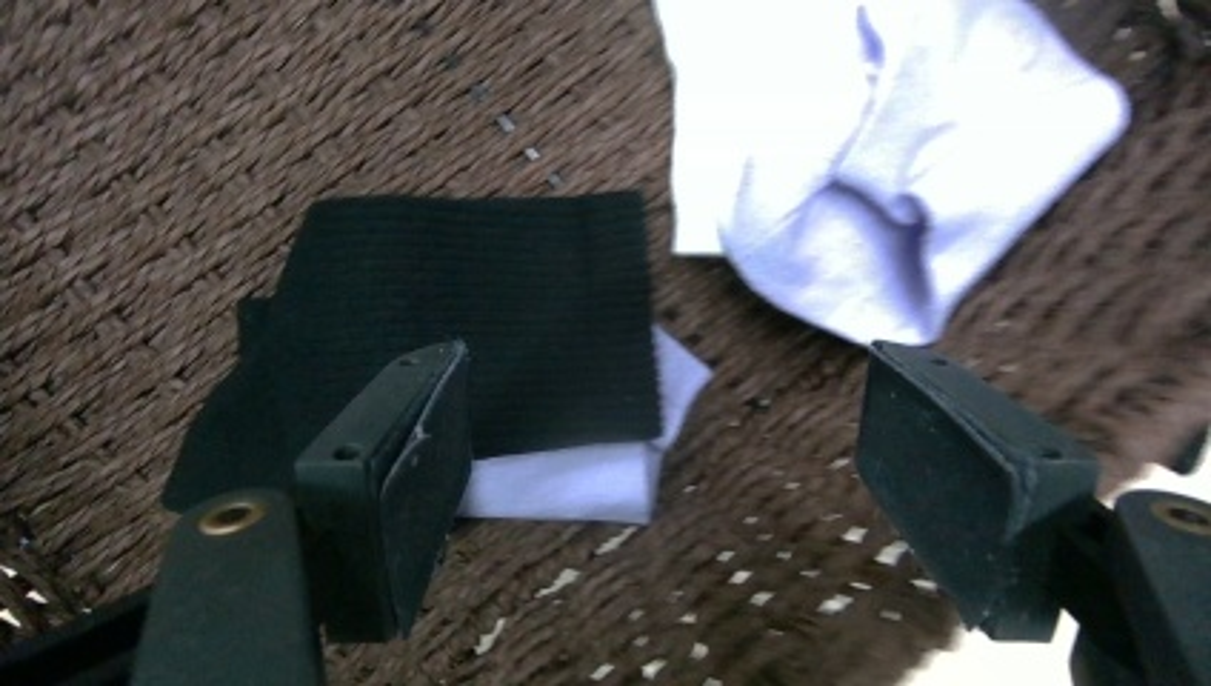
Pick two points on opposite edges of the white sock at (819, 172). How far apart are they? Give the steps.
Actual span ≈ 11.7 cm
Endpoints: (672, 172), (1083, 172)
Span in pixels = 1083 - 672 = 411 px
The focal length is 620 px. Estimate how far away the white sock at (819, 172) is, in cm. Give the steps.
Distance = focal length * actual span / span in pixels = 620 * 11.7 / 411 = 17.6 cm
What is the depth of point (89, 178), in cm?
17.6
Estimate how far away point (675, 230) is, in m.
0.199
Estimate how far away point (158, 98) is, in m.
0.178
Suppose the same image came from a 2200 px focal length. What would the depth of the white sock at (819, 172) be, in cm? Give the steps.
Distance = focal length * actual span / span in pixels = 2200 * 11.7 / 411 = 62.6 cm
